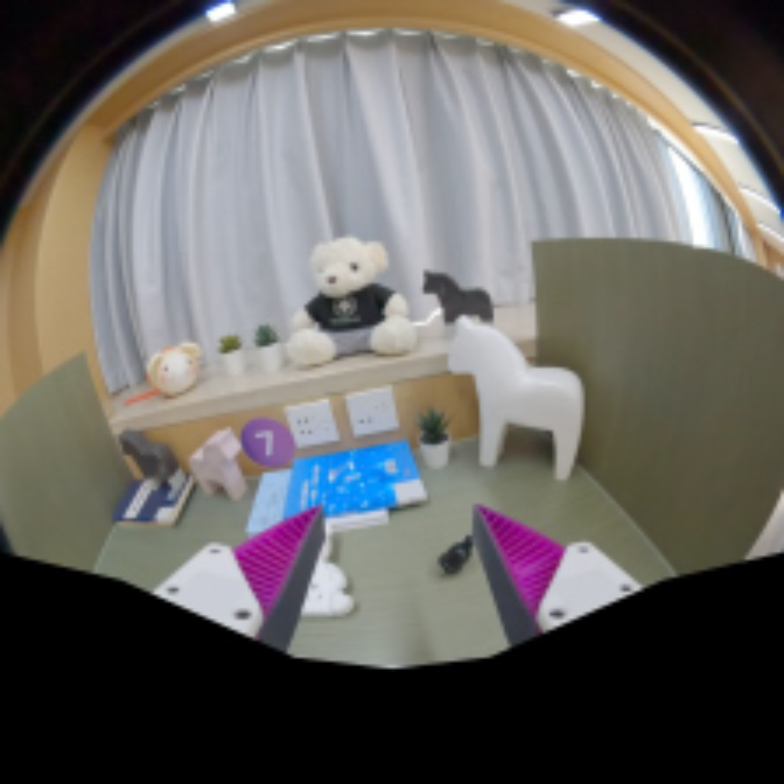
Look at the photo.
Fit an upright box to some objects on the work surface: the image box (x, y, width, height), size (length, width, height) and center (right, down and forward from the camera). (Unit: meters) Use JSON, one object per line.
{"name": "small black object", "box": [438, 536, 34, 38], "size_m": [0.049, 0.021, 0.035], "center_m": [0.085, 0.218, 0.345]}

